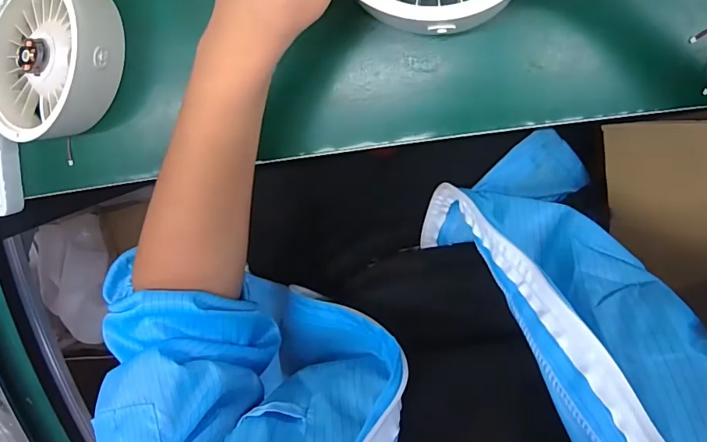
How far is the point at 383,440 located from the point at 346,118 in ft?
0.716

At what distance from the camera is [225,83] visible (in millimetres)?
243

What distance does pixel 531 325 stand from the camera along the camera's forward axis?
0.230 meters

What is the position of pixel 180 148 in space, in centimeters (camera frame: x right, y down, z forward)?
(-10.6, -4.2, 27.5)

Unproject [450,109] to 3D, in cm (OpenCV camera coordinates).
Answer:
(6.7, -7.7, 32.1)

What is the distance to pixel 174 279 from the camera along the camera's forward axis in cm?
32.2

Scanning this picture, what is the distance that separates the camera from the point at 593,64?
0.984ft

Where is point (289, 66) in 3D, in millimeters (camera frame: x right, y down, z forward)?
(-49, -115, 345)

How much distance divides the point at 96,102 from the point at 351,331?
0.277m

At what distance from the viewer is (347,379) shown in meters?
0.304

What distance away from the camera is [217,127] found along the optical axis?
0.259 metres

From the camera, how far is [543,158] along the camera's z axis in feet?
1.420

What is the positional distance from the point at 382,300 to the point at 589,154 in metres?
0.259

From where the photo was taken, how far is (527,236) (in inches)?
12.40

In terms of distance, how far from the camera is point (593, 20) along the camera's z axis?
29.1 centimetres

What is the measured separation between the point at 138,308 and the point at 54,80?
204 millimetres
